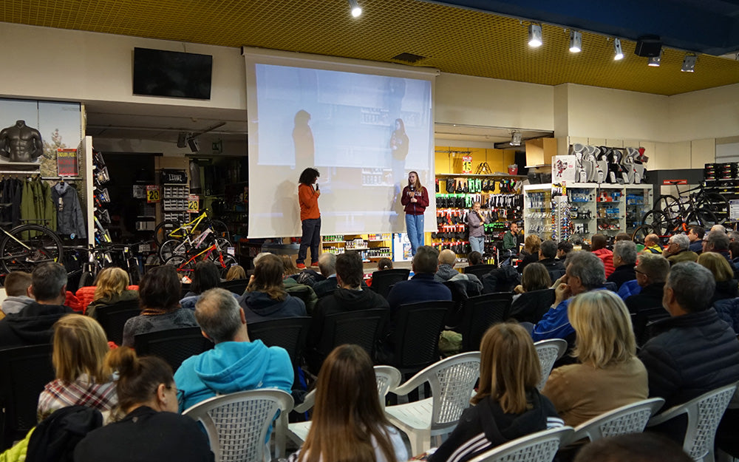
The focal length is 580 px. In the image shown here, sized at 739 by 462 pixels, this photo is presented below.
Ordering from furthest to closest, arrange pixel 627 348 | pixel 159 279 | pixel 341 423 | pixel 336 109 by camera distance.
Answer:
pixel 336 109 → pixel 159 279 → pixel 627 348 → pixel 341 423

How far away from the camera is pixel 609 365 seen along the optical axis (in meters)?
2.44

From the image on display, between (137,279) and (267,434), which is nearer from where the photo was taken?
(267,434)

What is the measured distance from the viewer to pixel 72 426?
6.19 feet

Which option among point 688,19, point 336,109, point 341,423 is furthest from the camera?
point 336,109

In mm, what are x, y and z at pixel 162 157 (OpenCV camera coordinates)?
(-4408, -1561, 12414)

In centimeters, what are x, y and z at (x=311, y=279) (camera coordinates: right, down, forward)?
(-56, 47, 564)

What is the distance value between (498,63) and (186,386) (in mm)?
9598

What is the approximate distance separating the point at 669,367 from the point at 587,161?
1090 cm

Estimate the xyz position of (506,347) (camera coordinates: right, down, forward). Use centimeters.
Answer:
(47, 39, 198)

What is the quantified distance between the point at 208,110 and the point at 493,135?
6.96 meters

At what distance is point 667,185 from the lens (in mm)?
14188

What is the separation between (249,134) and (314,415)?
26.4 ft

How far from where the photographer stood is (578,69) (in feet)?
37.8

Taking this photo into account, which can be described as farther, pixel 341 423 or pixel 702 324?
pixel 702 324

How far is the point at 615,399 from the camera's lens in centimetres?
238

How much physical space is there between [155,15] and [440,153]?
7812mm

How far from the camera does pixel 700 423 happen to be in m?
2.48

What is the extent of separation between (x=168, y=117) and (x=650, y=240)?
790 centimetres

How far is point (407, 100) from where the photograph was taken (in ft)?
35.7

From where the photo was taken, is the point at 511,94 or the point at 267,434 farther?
the point at 511,94

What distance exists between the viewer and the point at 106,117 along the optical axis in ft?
32.6

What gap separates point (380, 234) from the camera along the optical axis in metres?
12.2
